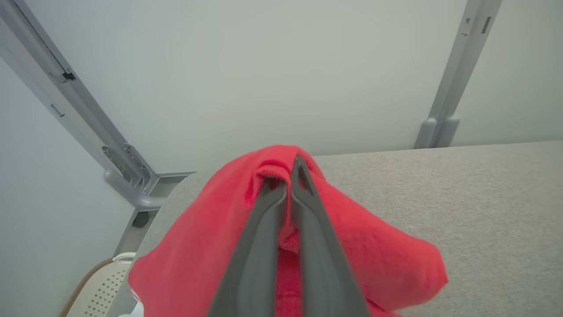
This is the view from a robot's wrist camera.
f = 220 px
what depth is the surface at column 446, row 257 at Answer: approximately 9.1 inches
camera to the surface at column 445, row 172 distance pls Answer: approximately 13.0 inches
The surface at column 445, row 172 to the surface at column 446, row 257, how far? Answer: approximately 5.9 inches
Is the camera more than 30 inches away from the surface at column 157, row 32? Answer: no
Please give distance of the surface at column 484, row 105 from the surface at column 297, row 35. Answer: approximately 21.5 inches
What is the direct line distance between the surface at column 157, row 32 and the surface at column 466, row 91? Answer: approximately 31.3 inches
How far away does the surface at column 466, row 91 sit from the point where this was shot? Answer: approximately 21.4 inches
